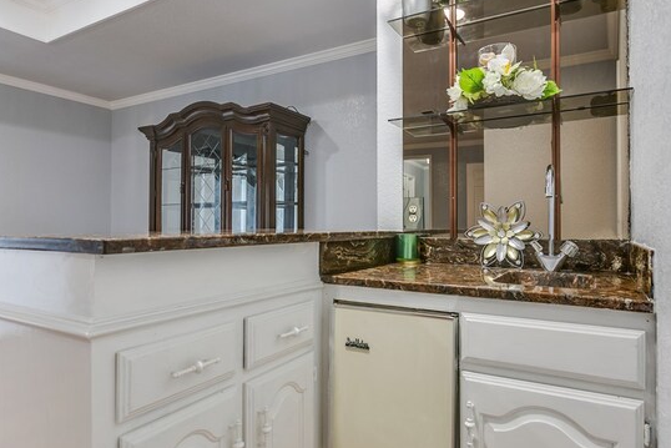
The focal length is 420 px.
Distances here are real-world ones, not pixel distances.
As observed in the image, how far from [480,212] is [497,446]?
90 cm

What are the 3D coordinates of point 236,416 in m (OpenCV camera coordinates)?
(-0.25, 0.50, 1.10)

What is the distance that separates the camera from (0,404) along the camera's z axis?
99 centimetres

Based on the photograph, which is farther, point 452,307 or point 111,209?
point 111,209

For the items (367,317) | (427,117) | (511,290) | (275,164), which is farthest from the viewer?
(275,164)

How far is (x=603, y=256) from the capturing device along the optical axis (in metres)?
1.46

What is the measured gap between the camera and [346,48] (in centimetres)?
327

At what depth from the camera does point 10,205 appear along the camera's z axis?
13.1 ft

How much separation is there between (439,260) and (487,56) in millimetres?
846

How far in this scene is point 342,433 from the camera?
4.50ft

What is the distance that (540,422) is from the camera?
1.04m

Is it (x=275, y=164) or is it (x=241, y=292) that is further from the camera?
(x=275, y=164)

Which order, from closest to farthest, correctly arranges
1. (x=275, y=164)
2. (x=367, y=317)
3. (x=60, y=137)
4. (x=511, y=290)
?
(x=511, y=290) < (x=367, y=317) < (x=275, y=164) < (x=60, y=137)

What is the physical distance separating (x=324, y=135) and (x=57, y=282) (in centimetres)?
273

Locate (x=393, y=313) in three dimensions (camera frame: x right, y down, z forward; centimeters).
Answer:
(18, 27, 127)

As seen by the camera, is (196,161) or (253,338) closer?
(253,338)

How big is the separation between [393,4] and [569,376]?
1.68m

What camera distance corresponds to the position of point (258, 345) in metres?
1.16

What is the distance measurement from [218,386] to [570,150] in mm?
1450

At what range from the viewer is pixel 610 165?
4.82ft

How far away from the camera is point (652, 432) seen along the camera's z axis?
92 centimetres

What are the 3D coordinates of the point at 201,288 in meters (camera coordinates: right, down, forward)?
(-0.32, 0.16, 1.02)

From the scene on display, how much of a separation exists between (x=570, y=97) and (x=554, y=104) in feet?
0.20
